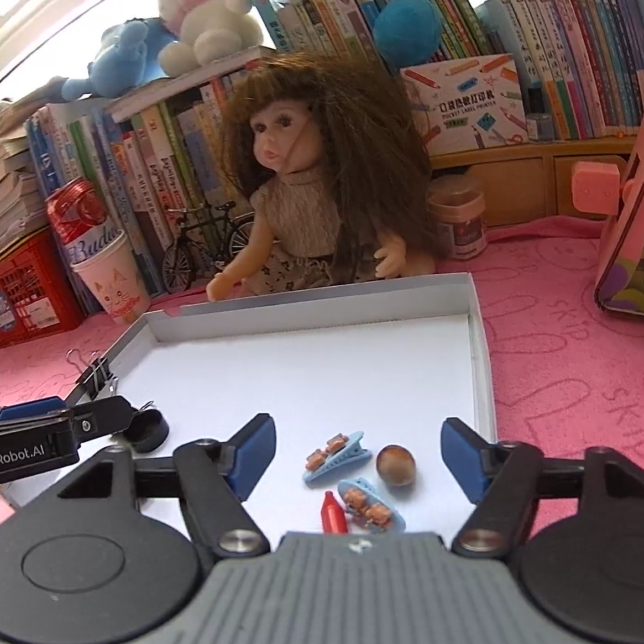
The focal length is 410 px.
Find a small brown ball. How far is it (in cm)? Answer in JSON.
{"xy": [396, 466], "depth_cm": 18.7}
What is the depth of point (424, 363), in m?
0.267
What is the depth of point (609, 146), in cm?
35.4
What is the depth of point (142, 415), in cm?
26.0
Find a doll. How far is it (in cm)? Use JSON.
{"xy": [322, 144], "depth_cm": 31.1}
